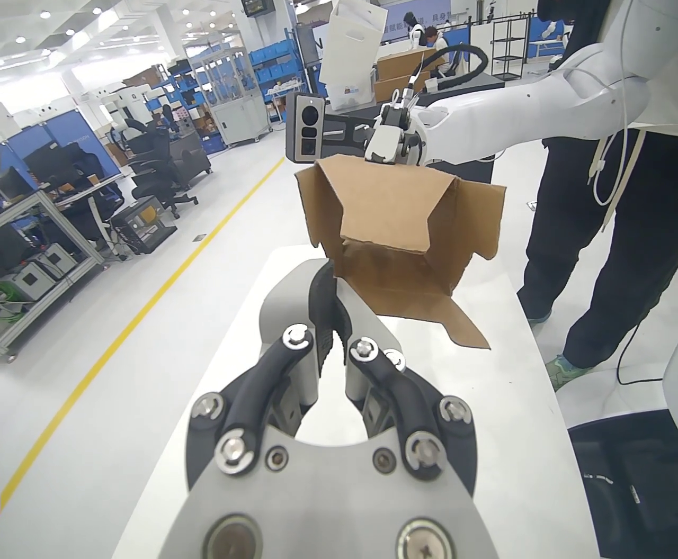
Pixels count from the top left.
Of the spot at pixel (180, 277) and the spot at pixel (482, 97), the camera is farther from the spot at pixel (180, 277).
The spot at pixel (72, 250) is at a depth of 2.40 meters.
Of the spot at pixel (116, 210) and the spot at pixel (573, 457), the shallower in depth is the spot at pixel (573, 457).
